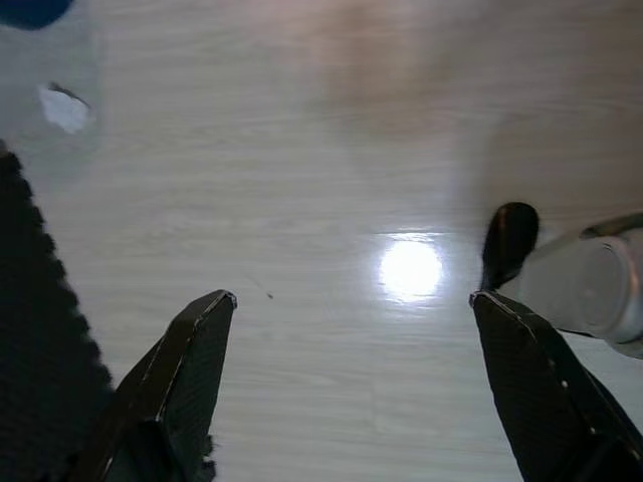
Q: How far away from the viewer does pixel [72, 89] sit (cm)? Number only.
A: 74.3
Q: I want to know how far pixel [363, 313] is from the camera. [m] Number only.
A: 0.675
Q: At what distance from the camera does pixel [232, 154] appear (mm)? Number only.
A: 675
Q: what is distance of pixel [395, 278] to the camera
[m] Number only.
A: 0.653
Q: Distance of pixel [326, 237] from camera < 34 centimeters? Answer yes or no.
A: No
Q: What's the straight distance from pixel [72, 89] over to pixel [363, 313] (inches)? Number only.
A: 26.0
